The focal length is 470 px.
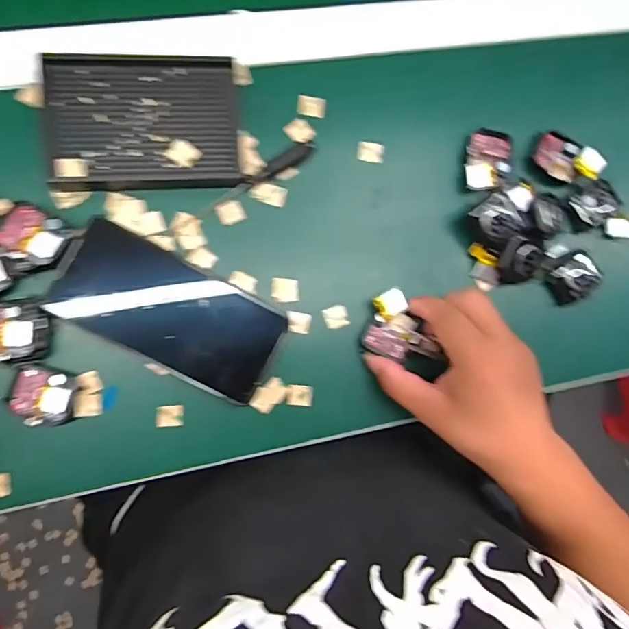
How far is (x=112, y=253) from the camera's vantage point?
1.128ft

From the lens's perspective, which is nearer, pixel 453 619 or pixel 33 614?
pixel 453 619

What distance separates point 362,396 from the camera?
14.56 inches

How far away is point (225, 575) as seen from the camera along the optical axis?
0.925 feet

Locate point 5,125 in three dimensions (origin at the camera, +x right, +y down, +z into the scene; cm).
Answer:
(-23.2, -14.1, 35.5)

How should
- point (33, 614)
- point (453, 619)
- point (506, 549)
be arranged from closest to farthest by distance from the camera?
point (453, 619) → point (506, 549) → point (33, 614)

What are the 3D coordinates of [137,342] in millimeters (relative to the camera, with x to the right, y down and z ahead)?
(-129, 20, 345)

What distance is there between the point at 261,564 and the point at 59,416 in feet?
0.58

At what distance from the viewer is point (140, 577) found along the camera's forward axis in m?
0.35

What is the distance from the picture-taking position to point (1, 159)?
0.36 meters

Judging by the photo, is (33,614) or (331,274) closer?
(331,274)

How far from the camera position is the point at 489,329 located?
325mm

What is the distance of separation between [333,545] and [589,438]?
4.017 ft

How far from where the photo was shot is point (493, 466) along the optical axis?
0.33 meters

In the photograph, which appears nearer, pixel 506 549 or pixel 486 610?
pixel 486 610

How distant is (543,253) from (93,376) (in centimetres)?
36.2

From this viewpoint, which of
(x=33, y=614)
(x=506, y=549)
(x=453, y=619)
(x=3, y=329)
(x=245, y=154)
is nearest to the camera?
(x=453, y=619)

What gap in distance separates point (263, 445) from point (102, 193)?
0.740 ft

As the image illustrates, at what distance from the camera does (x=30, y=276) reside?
0.33 m

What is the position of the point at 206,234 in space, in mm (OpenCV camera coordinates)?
(-82, -61, 361)

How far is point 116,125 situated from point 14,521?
0.99 m

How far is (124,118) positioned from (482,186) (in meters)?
0.28

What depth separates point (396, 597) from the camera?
0.846 ft
